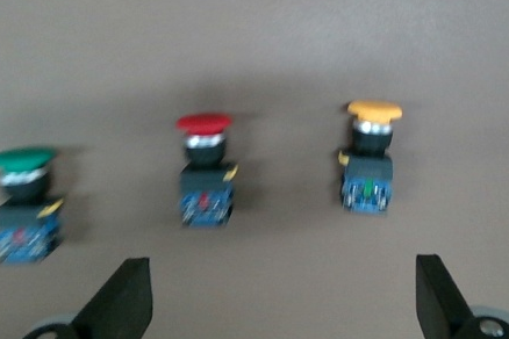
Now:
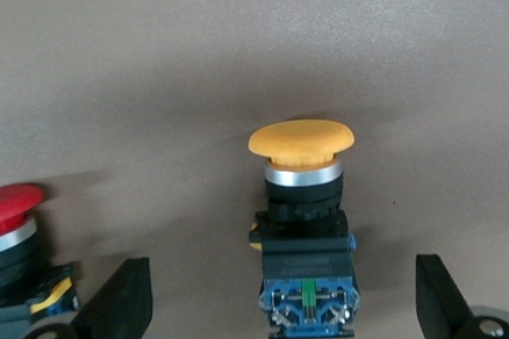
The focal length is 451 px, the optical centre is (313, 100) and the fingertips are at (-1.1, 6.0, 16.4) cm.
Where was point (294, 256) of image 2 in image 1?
[365, 166]
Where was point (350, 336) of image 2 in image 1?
[385, 215]
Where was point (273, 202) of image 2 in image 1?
[356, 139]
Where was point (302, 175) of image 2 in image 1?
[373, 128]
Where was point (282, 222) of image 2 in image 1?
[359, 150]
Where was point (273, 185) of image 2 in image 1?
[357, 131]
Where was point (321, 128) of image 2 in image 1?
[386, 105]
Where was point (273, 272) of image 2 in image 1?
[353, 173]
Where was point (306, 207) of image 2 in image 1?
[372, 144]
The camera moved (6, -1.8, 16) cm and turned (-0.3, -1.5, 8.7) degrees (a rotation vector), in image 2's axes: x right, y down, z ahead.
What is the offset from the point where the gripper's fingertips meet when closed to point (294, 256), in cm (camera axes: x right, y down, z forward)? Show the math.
In image 1: (365, 166)
Lens distortion: small
Without the rotation = (365, 166) rotated by (0.3, 1.5, -8.7) degrees = (386, 154)
Disparity in y = 154 - 256 = -102 px
Pixels from centre = 154 - 100 = 54 px
Depth = (focal length · move down - pixels from centre · move ahead) / disparity = (451 · (-1.8) - 54 · 16) / (-102) = (-811.8 - 864) / (-102) = -1675.8 / (-102) = 16.4 cm
Right of the camera = (x - centre x) · depth / focal length = (294 - 313) · 16.4 / 451 = -0.7 cm
Down from the camera = (y - centre y) · depth / focal length = (256 - 100) · 16.4 / 451 = 5.7 cm
From the fingertips = (right, down, depth) - fingertips = (-0.7, 5.7, 16.4) - (-1.1, 6.0, 16.4) = (0.4, -0.3, 0.0) cm
Would the fingertips close on that exact spot? yes
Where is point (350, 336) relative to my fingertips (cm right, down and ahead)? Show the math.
In image 1: (385, 215)
Lens distortion: small
Without the rotation = (385, 215) rotated by (0.3, 1.5, -8.7) degrees = (414, 200)
Disparity in y = 200 - 336 = -136 px
Pixels from centre = 200 - 100 = 100 px
Depth = (focal length · move down - pixels from centre · move ahead) / disparity = (451 · (-1.8) - 100 · 16) / (-136) = (-811.8 - 1600) / (-136) = -2411.8 / (-136) = 17.7 cm
Right of the camera = (x - centre x) · depth / focal length = (350 - 313) · 17.7 / 451 = 1.5 cm
Down from the camera = (y - centre y) · depth / focal length = (336 - 100) · 17.7 / 451 = 9.3 cm
From the fingertips = (right, down, depth) - fingertips = (1.5, 9.3, 17.7) - (-1.1, 6.0, 16.4) = (2.6, 3.3, 1.3) cm
Would the fingertips close on that exact spot? no
